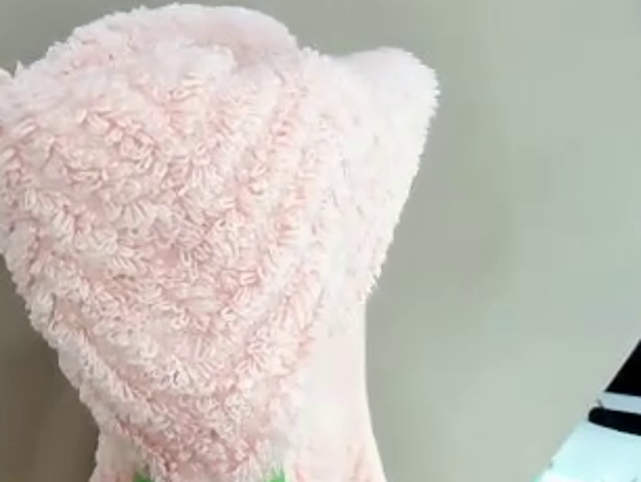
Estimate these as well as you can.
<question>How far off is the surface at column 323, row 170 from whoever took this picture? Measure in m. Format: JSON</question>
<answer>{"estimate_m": 0.134}</answer>
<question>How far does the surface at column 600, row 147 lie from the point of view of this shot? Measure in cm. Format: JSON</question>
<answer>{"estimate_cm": 69.8}</answer>
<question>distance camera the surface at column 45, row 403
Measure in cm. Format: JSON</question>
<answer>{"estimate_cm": 23.4}</answer>
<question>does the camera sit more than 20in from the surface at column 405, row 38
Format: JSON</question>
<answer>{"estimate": false}</answer>
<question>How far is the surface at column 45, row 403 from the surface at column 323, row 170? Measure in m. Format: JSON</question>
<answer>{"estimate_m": 0.149}</answer>
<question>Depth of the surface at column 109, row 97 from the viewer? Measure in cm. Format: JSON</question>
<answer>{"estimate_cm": 12.1}</answer>
